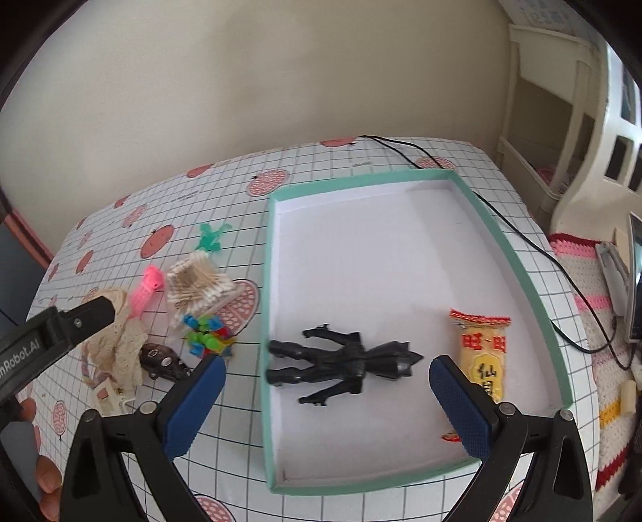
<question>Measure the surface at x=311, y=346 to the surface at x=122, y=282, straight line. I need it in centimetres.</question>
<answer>~31.8 cm</answer>
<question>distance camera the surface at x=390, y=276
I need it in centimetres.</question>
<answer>Approximately 22.0 cm.</answer>
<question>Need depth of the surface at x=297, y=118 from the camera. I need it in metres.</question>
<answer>I'd estimate 0.418 m.</answer>
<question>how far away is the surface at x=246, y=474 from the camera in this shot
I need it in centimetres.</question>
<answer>14.1 cm, roughly.</answer>
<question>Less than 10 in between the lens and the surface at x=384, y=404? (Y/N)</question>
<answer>Y</answer>
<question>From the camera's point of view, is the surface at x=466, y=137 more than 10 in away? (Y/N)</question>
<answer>Y</answer>
